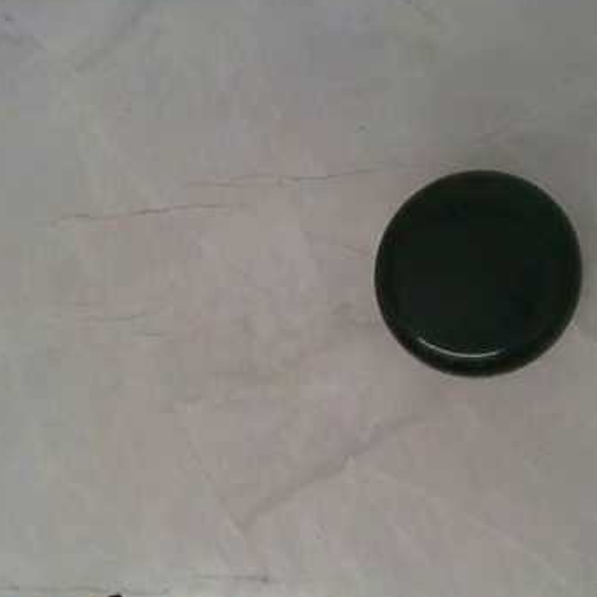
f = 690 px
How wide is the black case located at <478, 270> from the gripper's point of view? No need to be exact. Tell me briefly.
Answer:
The true width of the black case located at <478, 270> is 2 in.
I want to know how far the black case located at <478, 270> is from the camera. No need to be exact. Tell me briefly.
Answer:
From the lens, the black case located at <478, 270> is about 6 in away.
